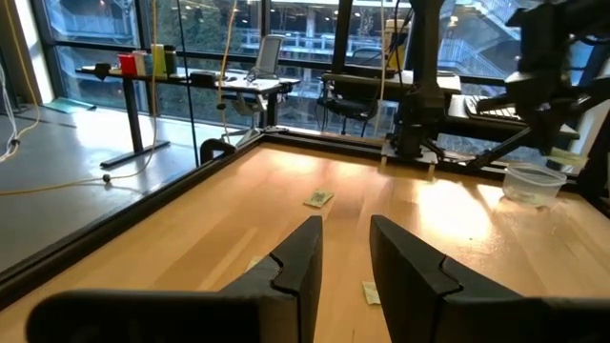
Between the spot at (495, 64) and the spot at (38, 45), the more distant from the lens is the spot at (38, 45).
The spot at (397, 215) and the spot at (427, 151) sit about 1.0 feet from each other.
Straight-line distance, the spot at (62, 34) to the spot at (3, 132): 4.5 feet.
